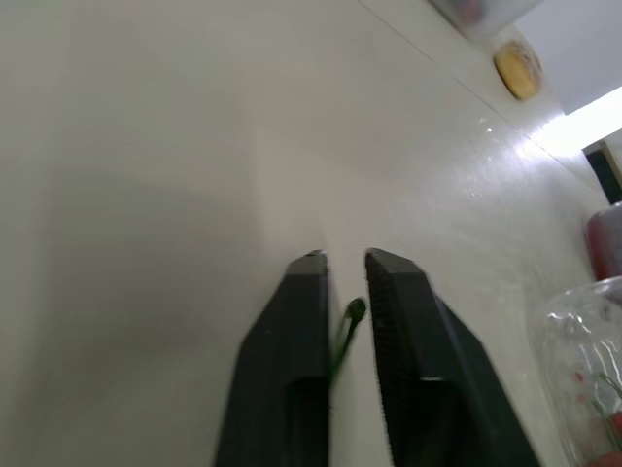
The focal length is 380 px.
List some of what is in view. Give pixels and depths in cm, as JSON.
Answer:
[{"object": "small yellow disc", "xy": [519, 69], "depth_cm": 46.5}, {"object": "bare green stem", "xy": [345, 331], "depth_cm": 10.9}]

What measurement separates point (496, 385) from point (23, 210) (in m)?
0.092

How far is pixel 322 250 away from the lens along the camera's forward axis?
0.123 m

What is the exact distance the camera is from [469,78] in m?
0.373

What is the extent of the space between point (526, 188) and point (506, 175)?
4.0 centimetres

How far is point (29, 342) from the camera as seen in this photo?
0.066 m

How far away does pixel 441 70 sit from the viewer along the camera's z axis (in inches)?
12.40

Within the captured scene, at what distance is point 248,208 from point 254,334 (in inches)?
2.08

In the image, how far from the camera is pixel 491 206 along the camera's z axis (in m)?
0.259

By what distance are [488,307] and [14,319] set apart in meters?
0.197

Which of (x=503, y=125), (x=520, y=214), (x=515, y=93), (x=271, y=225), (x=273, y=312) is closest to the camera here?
(x=273, y=312)

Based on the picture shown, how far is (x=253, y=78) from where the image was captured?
0.137 m

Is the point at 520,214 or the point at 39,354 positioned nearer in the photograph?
the point at 39,354

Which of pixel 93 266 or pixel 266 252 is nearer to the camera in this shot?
pixel 93 266

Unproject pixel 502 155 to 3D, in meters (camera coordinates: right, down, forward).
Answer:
(0.170, -0.070, 0.335)

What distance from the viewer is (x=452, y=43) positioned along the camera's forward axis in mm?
380

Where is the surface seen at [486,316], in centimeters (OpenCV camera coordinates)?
(8.9, 4.2, 19.3)

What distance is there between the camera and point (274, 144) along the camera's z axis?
0.130 metres
